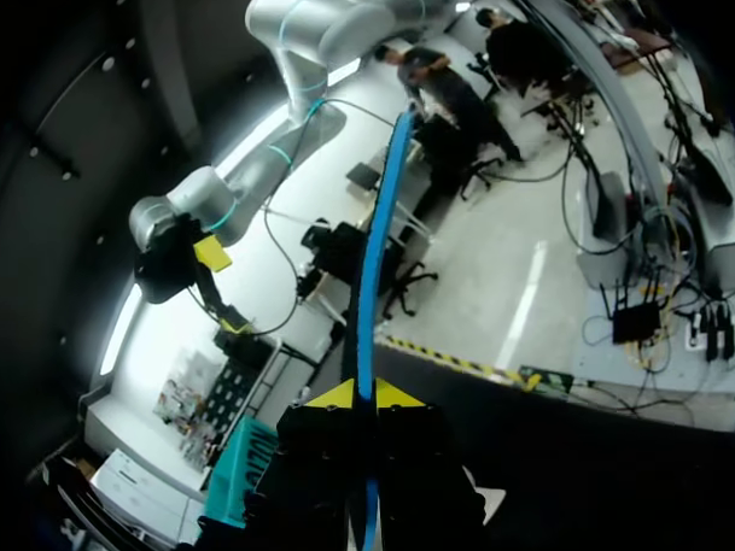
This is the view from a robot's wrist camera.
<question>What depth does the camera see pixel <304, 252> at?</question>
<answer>119.0 inches.</answer>
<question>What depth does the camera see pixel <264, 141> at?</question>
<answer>121.6 inches.</answer>
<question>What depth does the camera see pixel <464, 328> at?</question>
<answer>58.5 inches.</answer>
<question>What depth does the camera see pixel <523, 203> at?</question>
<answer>65.8 inches.</answer>
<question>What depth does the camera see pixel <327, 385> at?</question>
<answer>26.1 inches.</answer>
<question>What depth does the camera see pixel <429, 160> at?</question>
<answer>114.9 inches.</answer>
